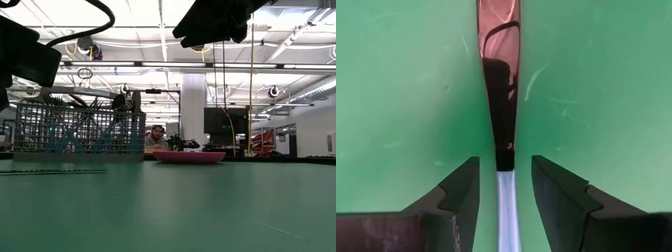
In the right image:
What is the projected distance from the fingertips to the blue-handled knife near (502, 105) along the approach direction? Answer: 12 mm
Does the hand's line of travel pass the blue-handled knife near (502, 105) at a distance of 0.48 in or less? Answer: Nope
